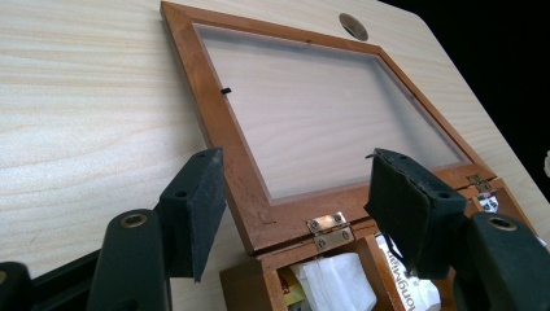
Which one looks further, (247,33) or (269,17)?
(269,17)

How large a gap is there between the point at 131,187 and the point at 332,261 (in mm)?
112

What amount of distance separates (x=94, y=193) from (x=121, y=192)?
0.48 inches

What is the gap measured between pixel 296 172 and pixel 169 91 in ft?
0.35

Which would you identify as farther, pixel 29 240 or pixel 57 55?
pixel 57 55

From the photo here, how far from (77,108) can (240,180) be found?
104 mm

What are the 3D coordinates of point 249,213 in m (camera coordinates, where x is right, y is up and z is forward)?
(-0.011, -0.026, 0.127)

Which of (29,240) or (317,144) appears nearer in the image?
(29,240)

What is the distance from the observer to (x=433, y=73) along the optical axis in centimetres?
43.9

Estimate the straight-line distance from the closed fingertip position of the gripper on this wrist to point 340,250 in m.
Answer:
0.06

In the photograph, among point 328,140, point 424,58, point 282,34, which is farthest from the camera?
point 424,58

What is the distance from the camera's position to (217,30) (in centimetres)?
22.9

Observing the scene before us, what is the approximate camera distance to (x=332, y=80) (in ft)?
0.93

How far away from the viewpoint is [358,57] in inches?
12.81

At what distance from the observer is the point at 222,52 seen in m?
0.23

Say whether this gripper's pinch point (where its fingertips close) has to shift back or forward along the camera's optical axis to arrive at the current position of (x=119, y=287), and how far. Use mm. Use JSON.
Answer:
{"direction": "back", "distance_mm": 68}

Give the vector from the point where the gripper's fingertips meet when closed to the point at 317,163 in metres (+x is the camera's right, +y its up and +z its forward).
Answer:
(0.024, 0.001, 0.111)

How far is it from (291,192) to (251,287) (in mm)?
88

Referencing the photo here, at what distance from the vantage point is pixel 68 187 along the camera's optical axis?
0.14 meters

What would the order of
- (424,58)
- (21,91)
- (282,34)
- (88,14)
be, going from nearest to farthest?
(21,91) → (88,14) → (282,34) → (424,58)

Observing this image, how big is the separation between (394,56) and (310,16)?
0.14m

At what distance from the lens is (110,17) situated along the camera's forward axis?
0.20 meters

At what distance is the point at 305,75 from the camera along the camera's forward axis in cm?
26.9

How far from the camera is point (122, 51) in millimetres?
188

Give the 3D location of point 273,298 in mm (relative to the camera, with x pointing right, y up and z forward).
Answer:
(-1, -56, 109)

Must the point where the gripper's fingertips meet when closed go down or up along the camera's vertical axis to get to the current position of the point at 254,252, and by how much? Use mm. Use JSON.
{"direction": "down", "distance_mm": 33}

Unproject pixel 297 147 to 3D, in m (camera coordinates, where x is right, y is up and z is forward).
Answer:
(0.018, 0.007, 0.223)
